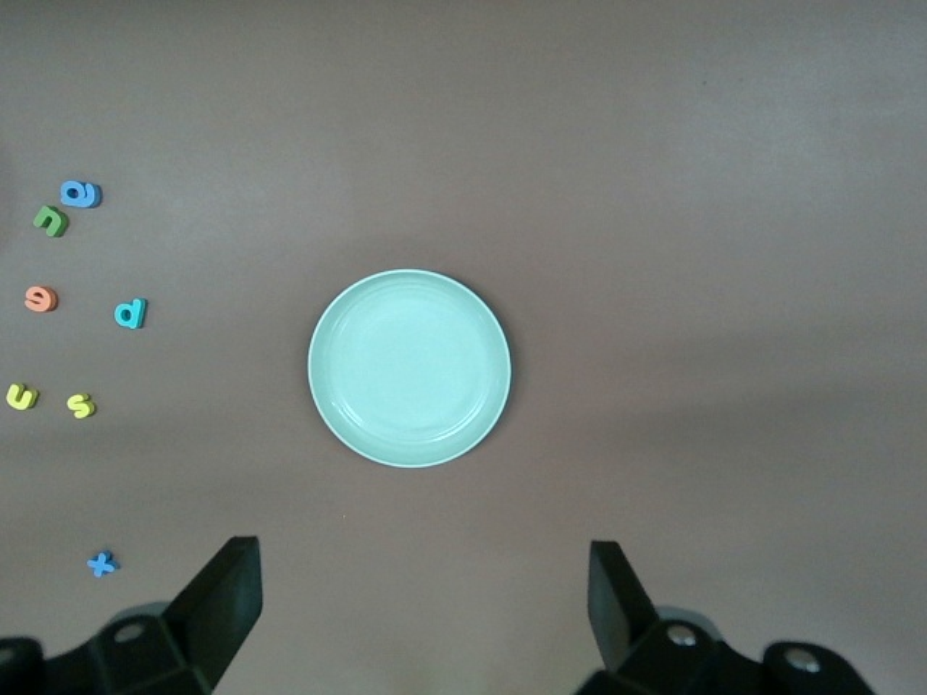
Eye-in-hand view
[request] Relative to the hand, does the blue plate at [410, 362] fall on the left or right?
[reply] left
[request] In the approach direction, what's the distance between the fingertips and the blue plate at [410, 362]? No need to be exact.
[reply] around 41 cm
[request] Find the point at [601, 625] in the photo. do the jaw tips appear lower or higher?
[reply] higher
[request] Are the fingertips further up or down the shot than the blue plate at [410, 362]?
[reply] down
